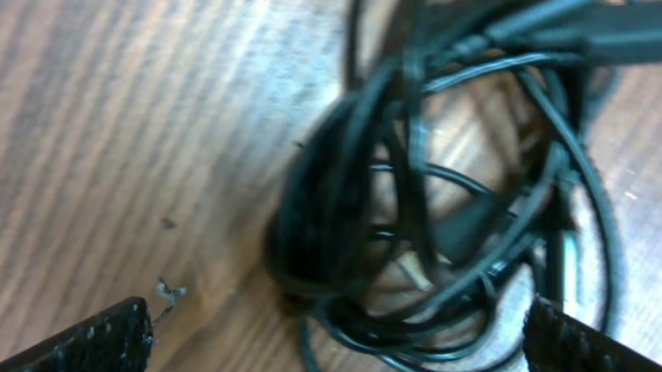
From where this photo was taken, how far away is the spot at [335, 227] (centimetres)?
9.4 cm
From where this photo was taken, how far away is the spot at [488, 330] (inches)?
4.9 in
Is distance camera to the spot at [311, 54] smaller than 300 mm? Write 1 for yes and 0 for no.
1
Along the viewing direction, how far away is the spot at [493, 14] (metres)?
0.083 m
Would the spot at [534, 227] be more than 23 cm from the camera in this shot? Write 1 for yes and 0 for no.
0
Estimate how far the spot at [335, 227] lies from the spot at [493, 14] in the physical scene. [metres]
0.060 m
